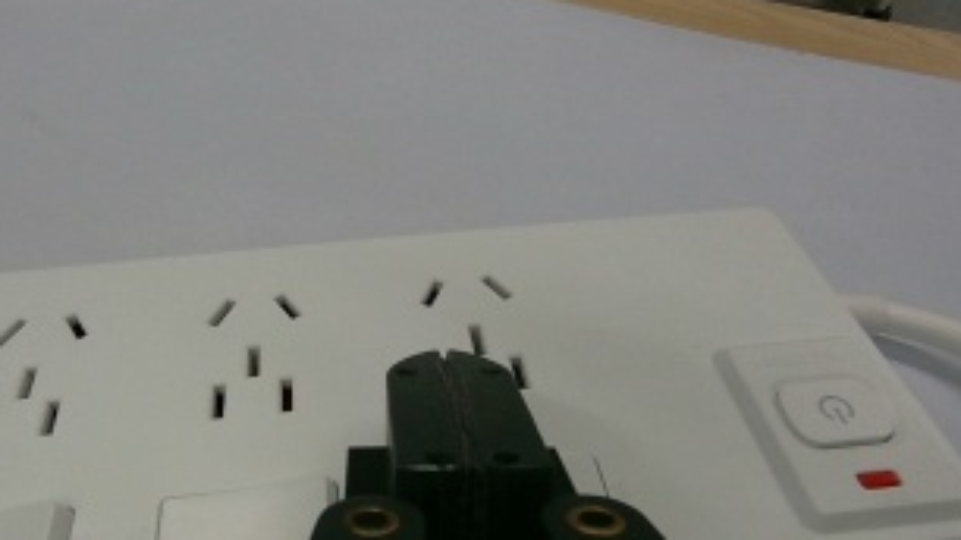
[request] Packing a shelf left to right in the order shown in the photo, does the main power button at column 836, row 409 go in before or after the white power strip?
[reply] After
[request] When passing the main power button at column 836, row 409 over to the white power strip, does the object travel leftward in the photo?
[reply] Yes
